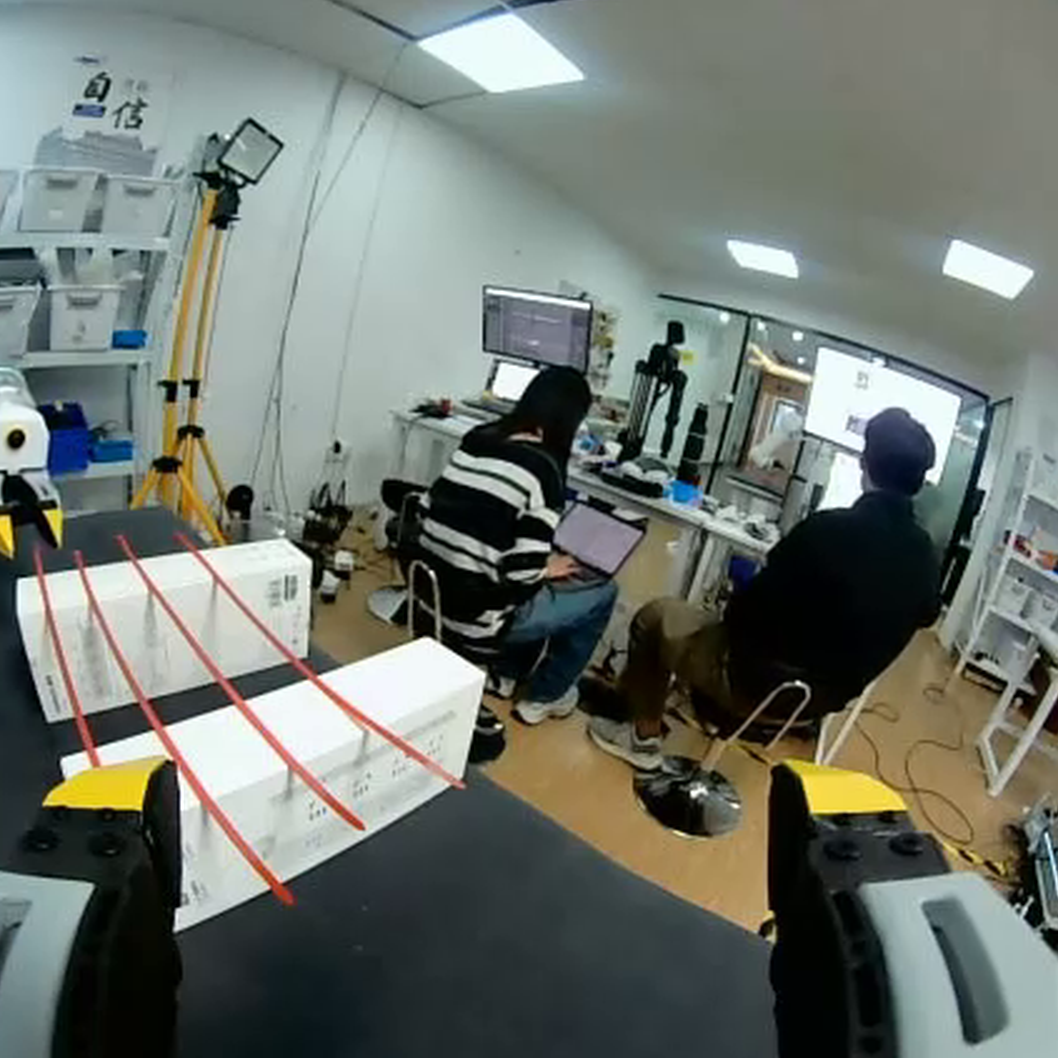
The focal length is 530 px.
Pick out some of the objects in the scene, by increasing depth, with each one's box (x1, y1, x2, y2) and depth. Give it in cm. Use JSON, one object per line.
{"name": "white box", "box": [100, 638, 485, 930], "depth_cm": 33.0}
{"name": "white box", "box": [15, 540, 310, 720], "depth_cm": 45.3}
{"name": "white storage bin", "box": [103, 175, 175, 238], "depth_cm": 129.5}
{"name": "white storage bin", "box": [50, 285, 120, 350], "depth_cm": 132.0}
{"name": "white desk", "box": [393, 410, 775, 600], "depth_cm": 162.1}
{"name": "computer monitor", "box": [483, 285, 593, 373], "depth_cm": 238.1}

